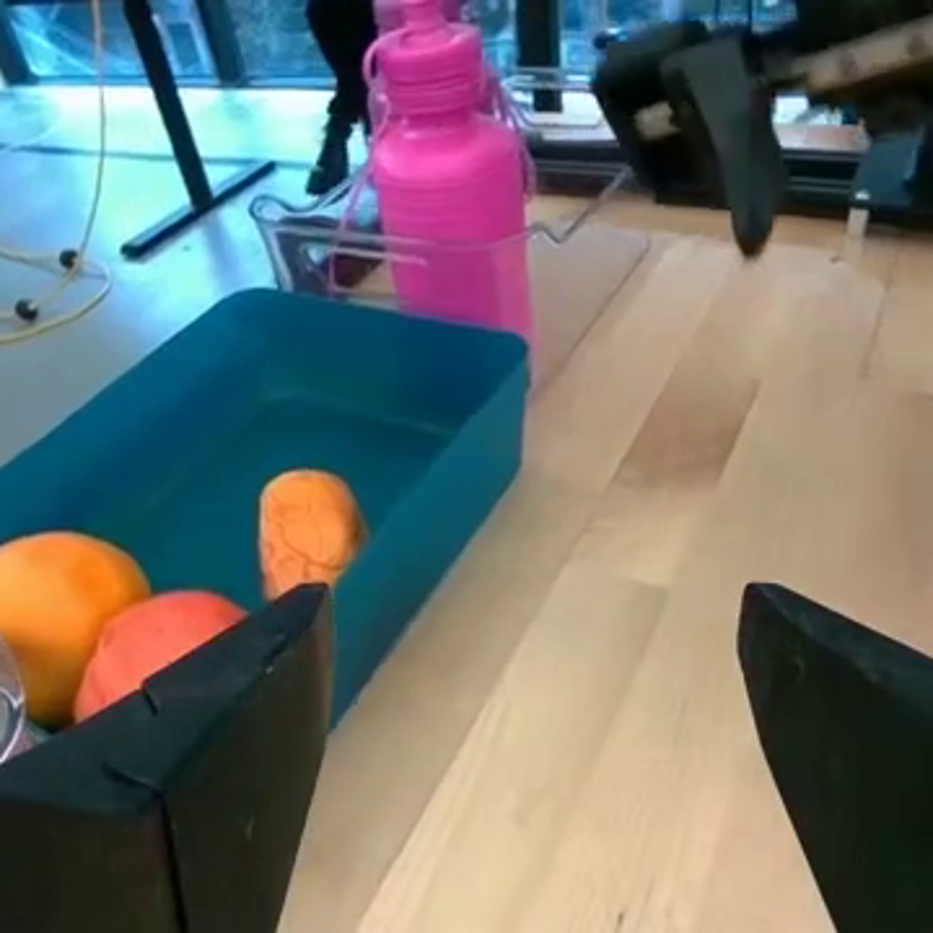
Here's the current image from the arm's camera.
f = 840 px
**Looking down the gripper's axis, how far ahead of the tips is the orange fruit at pixel (45,610)? Report lengths in centimetres. Just the number.**
15.9

**Does the end effector have to travel left to line up with the orange fruit at pixel (45,610)? True or false?**
True

